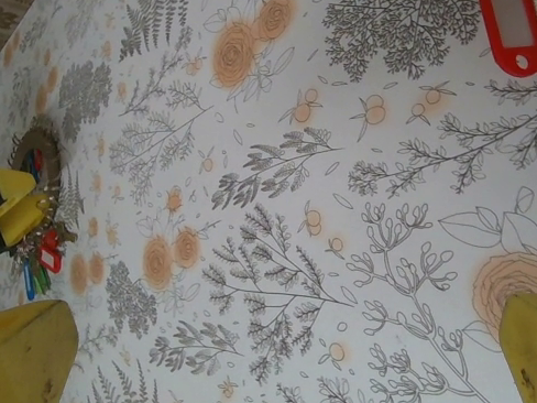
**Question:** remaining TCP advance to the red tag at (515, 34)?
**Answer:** Something like 9.8 centimetres.

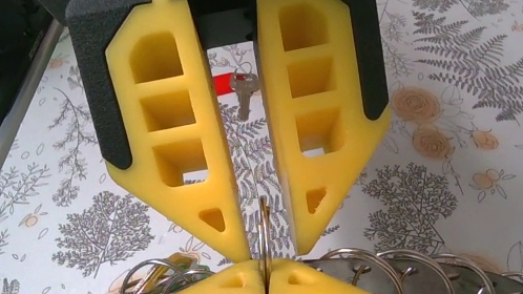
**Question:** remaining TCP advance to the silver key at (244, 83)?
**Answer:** Something like 26.5 centimetres.

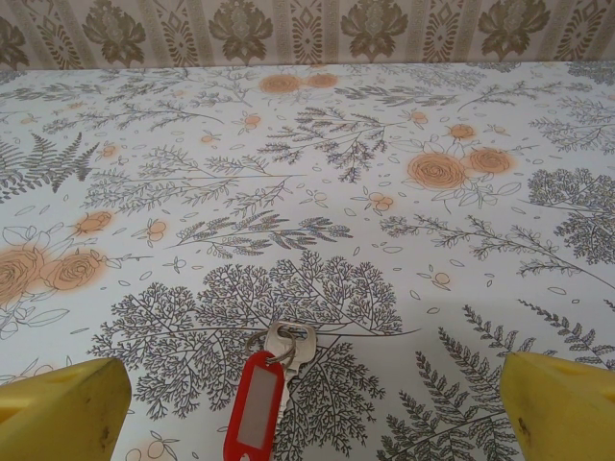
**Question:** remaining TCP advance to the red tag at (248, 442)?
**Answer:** Something like 2.7 centimetres.

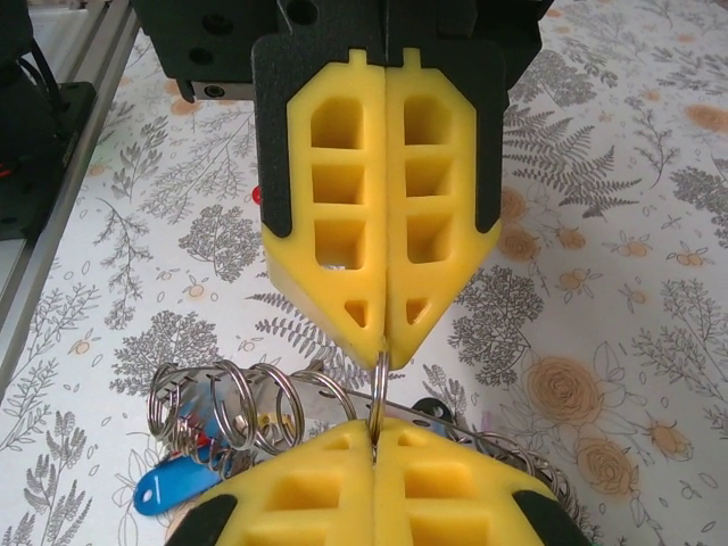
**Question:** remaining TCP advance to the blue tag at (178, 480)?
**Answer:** Something like 7.8 centimetres.

